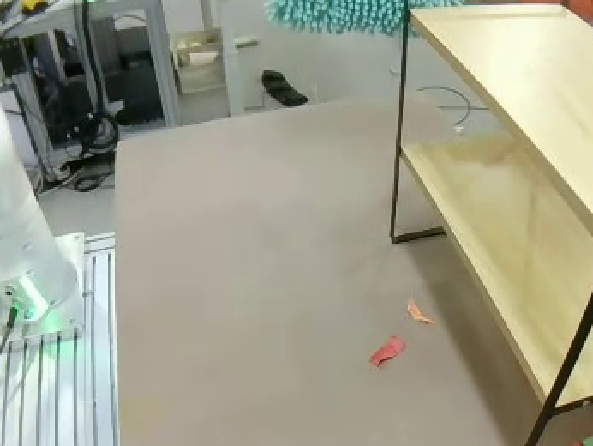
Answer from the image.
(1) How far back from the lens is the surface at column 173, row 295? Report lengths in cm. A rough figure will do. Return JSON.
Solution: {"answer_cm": 82}
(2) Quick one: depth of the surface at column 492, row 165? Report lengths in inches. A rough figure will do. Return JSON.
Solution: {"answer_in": 29}
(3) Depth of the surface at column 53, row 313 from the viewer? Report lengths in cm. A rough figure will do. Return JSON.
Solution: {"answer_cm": 98}
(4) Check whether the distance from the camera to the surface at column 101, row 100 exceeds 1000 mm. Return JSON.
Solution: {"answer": true}
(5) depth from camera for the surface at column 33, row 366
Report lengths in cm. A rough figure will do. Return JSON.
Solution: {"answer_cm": 91}
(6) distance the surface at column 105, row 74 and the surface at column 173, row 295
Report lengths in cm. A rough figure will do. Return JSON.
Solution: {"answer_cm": 213}
